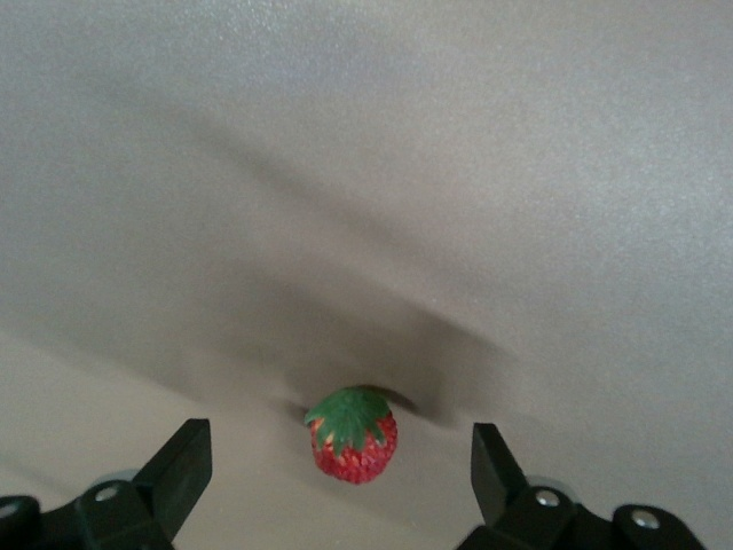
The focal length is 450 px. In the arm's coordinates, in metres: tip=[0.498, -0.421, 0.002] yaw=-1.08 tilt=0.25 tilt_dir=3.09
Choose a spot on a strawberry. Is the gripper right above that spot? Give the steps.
Strawberry: pixel (352, 424)
Spot straight below the gripper: (342, 447)
Error right in the image ≈ 0.006 m
Error up in the image ≈ 0.015 m
Image right, in the arm's axes = (cos(yaw), sin(yaw)) = (cos(-1.08), sin(-1.08)) = (0.471, -0.882)
Image up, in the arm's axes = (-sin(yaw), cos(yaw)) = (0.882, 0.471)
Move = error right · image right + error up · image up = 0.006 · (0.471, -0.882) + 0.015 · (0.882, 0.471) = (0.016, 0.002) m
Target = tip + move = (0.498, -0.421) + (0.016, 0.002) = (0.514, -0.419) m
Distance to move = √(0.016² + 0.002²) = 0.016 m
Lined up (within 0.02 m)? 0.016 < 0.02, so yes
